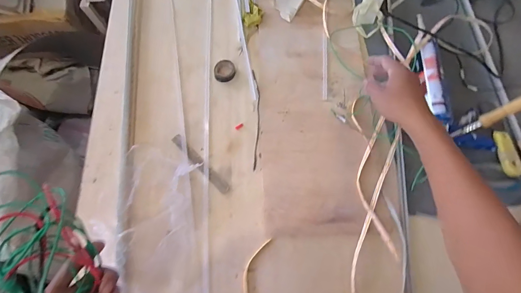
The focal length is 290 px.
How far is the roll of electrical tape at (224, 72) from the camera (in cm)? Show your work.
Endpoints: (224, 59), (224, 82)
True size ≈ 5.5 cm
Size in pixels = 82 - 59 = 23 px
Distance from the camera = focal length · true size / size in pixels = 290 · 5.5 / 23 = 69.3 cm
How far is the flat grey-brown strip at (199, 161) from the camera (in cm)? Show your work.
Endpoints: (173, 136), (228, 191)
True size ≈ 16.6 cm
Size in pixels = √((228 - 173)² + (191 - 136)²) = 78 px
Distance from the camera = focal length · true size / size in pixels = 290 · 16.6 / 78 = 61.7 cm
